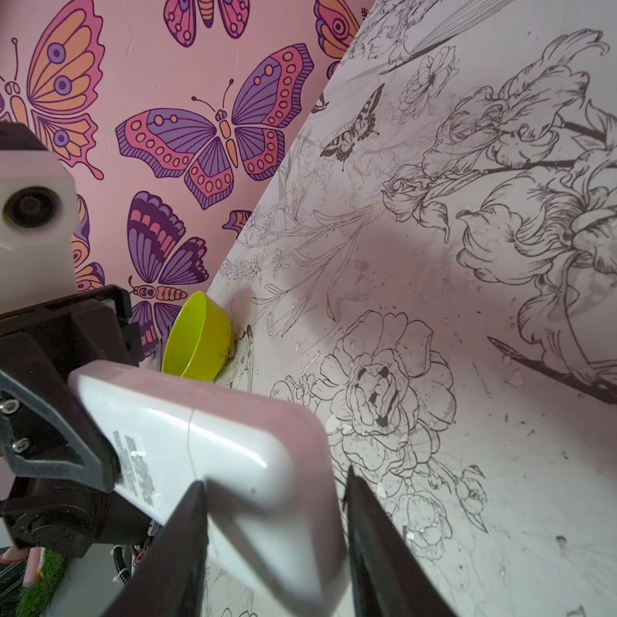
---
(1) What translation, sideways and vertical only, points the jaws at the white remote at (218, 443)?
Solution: left by 1.3 centimetres, up by 1.9 centimetres
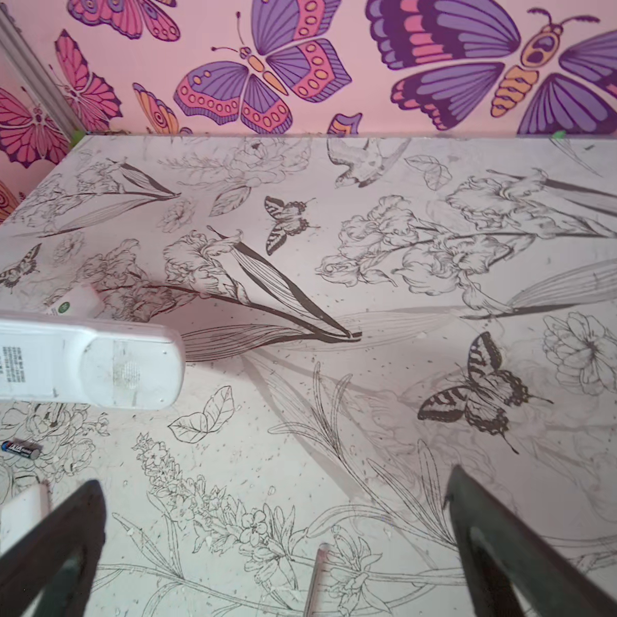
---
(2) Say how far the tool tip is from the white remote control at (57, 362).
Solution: around 17.8 centimetres
